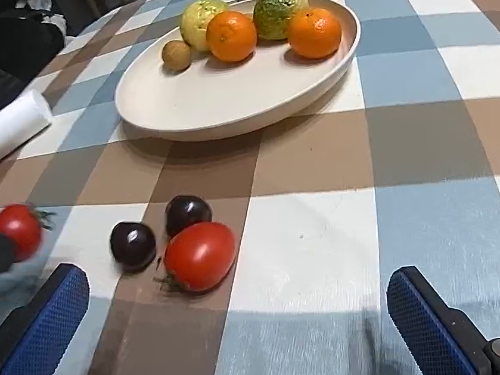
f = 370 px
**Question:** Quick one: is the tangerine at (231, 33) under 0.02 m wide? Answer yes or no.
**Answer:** No

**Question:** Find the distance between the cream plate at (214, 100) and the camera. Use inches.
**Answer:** Roughly 10.5 in

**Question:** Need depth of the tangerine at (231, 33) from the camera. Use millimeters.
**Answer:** Roughly 270 mm

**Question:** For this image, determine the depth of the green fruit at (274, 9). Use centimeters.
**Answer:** Roughly 27.3 cm

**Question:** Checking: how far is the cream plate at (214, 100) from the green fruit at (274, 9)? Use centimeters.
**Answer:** Roughly 9.1 cm

